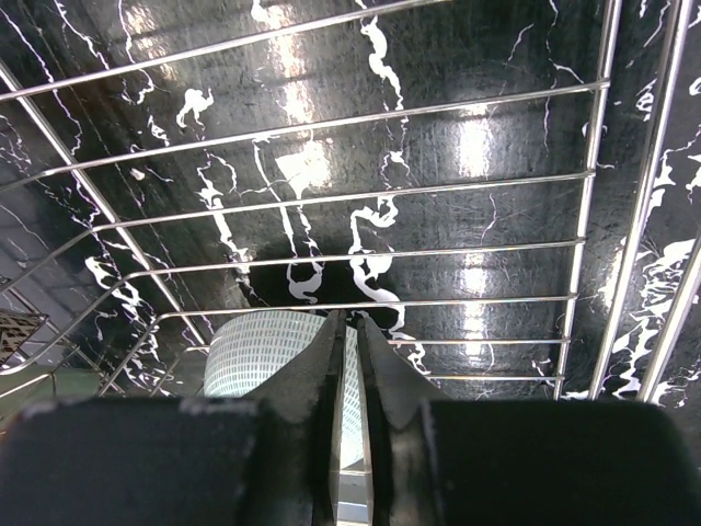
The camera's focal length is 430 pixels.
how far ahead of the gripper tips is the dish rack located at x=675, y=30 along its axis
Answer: Depth-wise, along the approach, the dish rack located at x=675, y=30 lies in front of the fingers by 5.6 centimetres.
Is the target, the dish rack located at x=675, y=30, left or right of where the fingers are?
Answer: To grasp the dish rack located at x=675, y=30, the jaws have to slide right.
